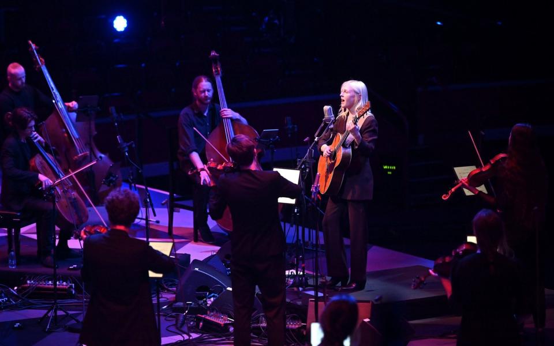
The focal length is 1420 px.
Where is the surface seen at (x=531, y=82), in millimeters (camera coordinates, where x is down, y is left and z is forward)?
(-1529, -4314, 24109)

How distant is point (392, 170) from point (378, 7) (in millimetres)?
7149

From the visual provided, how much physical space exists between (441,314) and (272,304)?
269cm

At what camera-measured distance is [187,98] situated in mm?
22203

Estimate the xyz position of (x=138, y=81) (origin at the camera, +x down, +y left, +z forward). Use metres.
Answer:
(-1.41, 2.12, 21.78)

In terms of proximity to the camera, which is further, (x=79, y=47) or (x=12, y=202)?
(x=79, y=47)

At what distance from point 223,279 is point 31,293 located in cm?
168

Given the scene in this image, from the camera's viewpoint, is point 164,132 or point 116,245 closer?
point 116,245

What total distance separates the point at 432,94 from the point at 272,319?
45.1ft

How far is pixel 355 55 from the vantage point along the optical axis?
79.3 ft

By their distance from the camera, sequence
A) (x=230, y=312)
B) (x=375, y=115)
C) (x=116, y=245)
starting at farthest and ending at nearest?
(x=375, y=115), (x=230, y=312), (x=116, y=245)

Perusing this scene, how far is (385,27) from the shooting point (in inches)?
993

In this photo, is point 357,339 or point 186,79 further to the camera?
point 186,79

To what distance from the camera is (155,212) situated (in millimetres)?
17391

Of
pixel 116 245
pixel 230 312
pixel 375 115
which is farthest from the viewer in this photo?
pixel 375 115

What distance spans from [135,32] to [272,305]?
14.4m

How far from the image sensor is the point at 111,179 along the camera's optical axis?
13.8m

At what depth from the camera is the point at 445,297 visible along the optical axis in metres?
10.8

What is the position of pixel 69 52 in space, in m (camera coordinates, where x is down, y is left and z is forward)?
(-1.75, 3.01, 20.66)

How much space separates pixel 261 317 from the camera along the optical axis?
1057 centimetres

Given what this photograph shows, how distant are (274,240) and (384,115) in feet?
44.2

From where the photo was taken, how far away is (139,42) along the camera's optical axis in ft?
73.2

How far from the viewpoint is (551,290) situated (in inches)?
476
